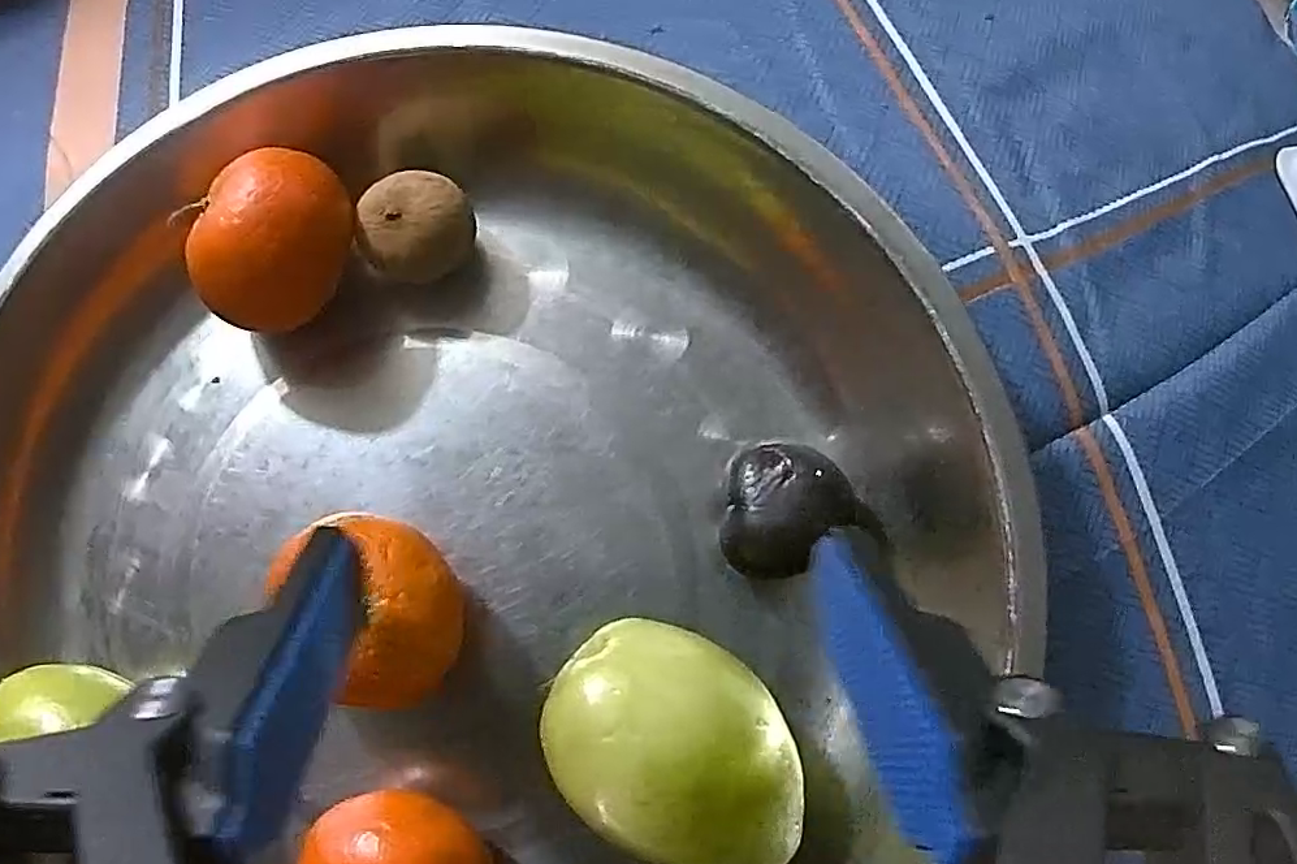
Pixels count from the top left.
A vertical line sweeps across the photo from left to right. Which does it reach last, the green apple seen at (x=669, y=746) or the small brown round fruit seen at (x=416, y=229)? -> the green apple
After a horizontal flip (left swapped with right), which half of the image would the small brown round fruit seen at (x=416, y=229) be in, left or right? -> right
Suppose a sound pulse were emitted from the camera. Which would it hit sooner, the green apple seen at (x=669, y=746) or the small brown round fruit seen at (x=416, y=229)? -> the green apple
